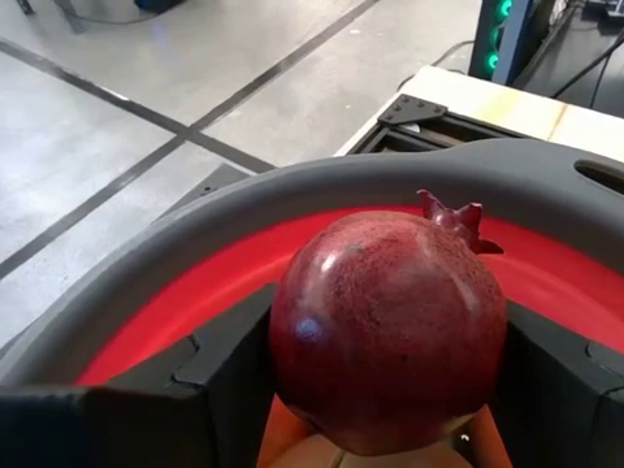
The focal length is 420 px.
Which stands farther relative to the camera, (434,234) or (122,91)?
(122,91)

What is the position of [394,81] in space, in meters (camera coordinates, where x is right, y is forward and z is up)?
(0.405, 2.038, 0.747)

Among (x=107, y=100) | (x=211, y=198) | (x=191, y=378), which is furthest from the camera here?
(x=107, y=100)

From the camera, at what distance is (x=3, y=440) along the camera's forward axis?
0.037 meters

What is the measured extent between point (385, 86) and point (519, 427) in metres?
2.106

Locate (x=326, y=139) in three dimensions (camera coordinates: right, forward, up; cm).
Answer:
(6.6, 179.4, 40.0)

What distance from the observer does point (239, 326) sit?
80 mm

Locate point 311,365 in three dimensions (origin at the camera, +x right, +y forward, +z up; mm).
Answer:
(0, 75, -23)

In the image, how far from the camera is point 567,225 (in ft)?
0.399

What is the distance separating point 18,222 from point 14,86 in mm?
1115

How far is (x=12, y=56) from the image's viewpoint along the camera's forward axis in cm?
256.9

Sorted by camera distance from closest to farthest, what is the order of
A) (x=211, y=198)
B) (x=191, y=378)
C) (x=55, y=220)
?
(x=191, y=378) < (x=211, y=198) < (x=55, y=220)

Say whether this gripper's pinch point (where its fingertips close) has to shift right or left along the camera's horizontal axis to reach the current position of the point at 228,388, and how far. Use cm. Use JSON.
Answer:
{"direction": "left", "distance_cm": 3.0}

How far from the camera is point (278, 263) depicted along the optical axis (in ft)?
0.483

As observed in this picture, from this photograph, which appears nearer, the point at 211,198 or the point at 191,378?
the point at 191,378

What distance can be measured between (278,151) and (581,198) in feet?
5.576

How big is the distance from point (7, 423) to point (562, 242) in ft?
0.446

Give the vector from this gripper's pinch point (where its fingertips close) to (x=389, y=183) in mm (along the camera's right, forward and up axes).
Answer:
(8, 30, 37)

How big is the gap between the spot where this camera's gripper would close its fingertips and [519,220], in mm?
58

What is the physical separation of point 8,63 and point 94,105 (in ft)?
2.734

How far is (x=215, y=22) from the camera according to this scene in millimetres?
2632

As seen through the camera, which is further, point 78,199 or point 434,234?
point 78,199

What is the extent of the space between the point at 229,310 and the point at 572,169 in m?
0.113

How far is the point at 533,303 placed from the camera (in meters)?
0.130

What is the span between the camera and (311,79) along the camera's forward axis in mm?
2114

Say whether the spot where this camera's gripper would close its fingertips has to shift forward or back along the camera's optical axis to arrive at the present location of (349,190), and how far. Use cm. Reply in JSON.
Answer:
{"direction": "forward", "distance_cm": 3.2}

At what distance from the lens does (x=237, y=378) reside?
71 mm
